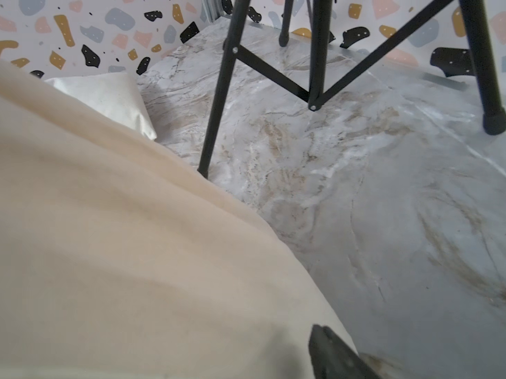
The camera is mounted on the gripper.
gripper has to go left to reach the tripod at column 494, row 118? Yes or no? No.
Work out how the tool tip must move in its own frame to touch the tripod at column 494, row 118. 27.3 cm right / 5.6 cm up / 19.1 cm forward.
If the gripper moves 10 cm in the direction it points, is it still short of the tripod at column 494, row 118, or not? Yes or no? Yes.
